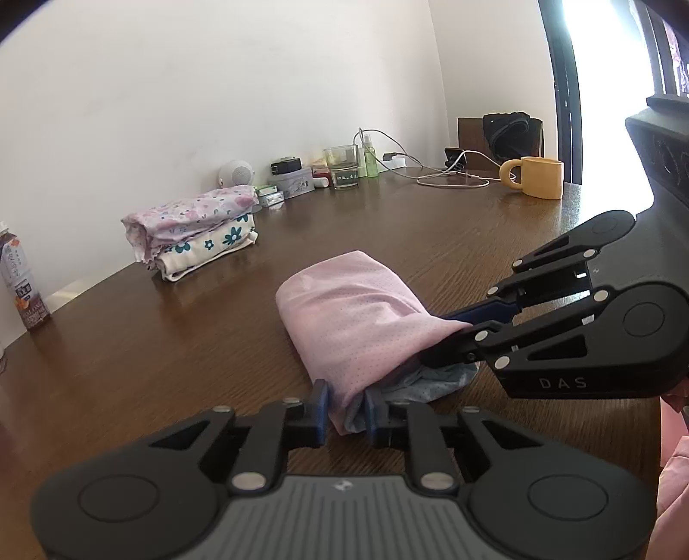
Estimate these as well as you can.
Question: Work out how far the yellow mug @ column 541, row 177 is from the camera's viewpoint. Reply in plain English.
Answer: Close to 51.3 cm.

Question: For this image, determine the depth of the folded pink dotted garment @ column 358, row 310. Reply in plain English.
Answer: Around 18.9 cm.

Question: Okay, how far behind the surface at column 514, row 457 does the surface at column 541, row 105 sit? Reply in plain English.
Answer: By about 103.0 cm.

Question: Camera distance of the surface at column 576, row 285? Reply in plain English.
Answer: It's roughly 13.9 cm from the lens.

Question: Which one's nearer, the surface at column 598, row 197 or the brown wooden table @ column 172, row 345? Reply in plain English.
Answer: The brown wooden table @ column 172, row 345 sits closer.

